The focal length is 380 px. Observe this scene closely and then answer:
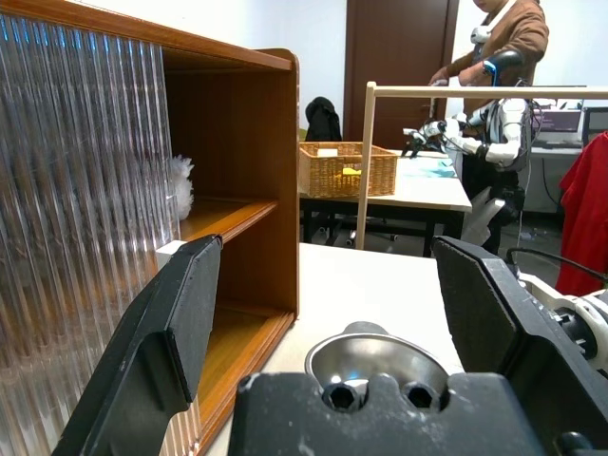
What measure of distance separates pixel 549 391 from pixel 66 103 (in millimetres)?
206

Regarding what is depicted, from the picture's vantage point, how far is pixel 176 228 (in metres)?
0.253

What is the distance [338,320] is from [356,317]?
0.085 ft

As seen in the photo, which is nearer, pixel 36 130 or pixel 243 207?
pixel 36 130

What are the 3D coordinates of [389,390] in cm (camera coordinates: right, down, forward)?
(1.4, 2.7, 6.3)

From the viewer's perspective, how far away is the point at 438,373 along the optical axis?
0.357m

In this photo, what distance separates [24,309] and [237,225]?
20.4 centimetres

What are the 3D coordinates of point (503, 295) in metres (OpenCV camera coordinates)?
(0.041, 0.014, 0.077)

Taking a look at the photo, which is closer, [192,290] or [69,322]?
[192,290]

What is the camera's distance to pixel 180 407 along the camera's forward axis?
7.9 cm

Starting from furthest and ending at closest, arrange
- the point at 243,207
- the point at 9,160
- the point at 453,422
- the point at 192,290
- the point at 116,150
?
the point at 243,207 > the point at 116,150 > the point at 9,160 > the point at 192,290 > the point at 453,422

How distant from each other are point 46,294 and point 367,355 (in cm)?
30.5

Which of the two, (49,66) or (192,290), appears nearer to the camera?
(192,290)

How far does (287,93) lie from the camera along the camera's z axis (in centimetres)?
41.4

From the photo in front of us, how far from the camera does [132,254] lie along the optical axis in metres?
0.219

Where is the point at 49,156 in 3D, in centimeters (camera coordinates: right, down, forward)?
(-11.4, -3.4, 16.6)

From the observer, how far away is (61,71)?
0.544 ft

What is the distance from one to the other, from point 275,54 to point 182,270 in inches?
13.63

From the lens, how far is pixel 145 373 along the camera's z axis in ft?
0.224

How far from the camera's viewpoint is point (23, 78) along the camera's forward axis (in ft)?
0.497

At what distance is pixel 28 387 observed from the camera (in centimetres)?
16.6

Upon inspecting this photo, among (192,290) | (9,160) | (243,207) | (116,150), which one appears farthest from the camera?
(243,207)

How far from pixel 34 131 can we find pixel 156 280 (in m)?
0.126
